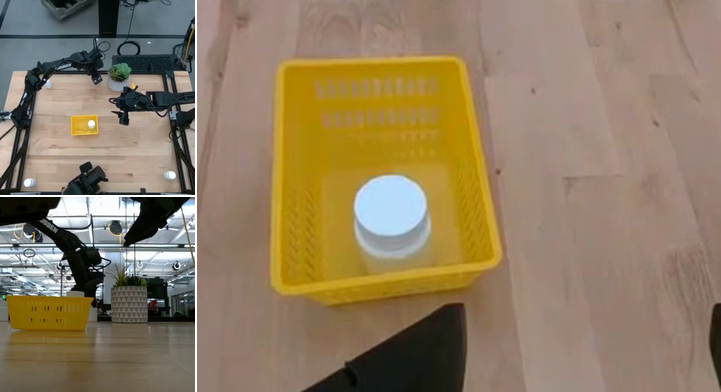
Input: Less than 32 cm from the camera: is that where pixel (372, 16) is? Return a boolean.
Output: False
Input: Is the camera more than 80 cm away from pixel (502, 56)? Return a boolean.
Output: False
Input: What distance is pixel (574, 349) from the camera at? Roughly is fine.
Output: Close to 30 cm.
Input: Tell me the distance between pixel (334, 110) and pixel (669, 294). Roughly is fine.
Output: ~25 cm
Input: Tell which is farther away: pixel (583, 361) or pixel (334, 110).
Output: Pixel (334, 110), I'd say.
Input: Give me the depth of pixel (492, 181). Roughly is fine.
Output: 36 cm.
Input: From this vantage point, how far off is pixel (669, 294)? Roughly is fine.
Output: Approximately 32 cm.
